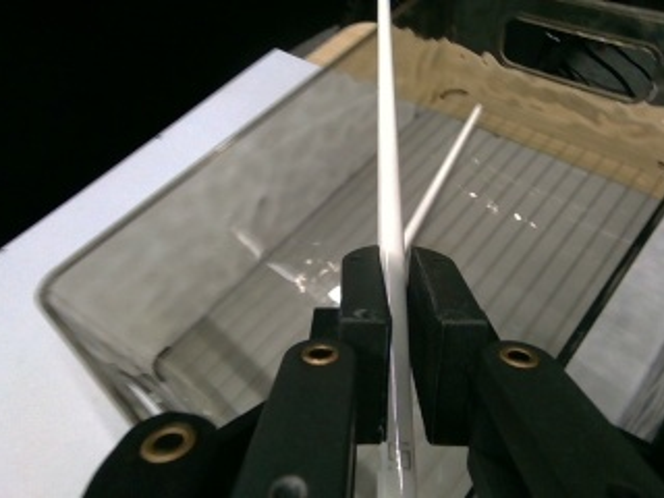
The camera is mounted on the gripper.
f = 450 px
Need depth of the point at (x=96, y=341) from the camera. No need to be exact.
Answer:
~0.17 m
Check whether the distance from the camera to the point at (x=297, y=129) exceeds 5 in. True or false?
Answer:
True
